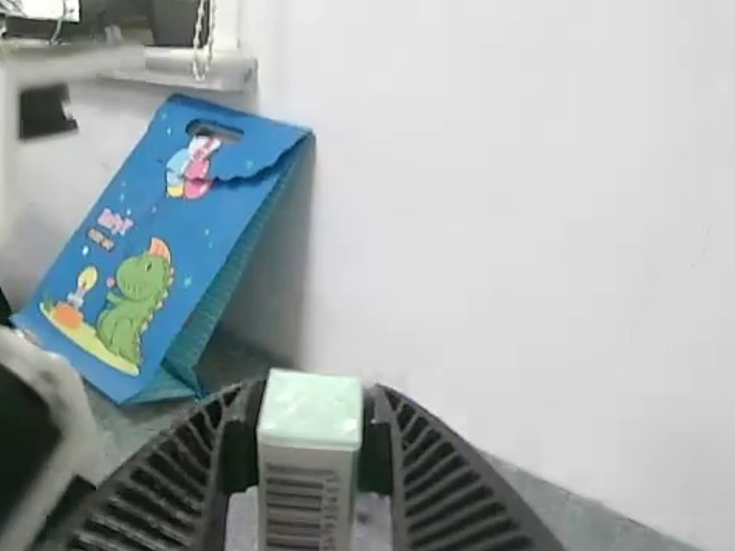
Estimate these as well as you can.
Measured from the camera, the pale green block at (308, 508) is 123 millimetres away.
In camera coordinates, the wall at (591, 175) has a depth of 443 millimetres.
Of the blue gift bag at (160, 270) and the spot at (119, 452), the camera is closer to the spot at (119, 452).
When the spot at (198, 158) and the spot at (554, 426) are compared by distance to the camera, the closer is the spot at (554, 426).
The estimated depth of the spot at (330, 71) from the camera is 562 millimetres.
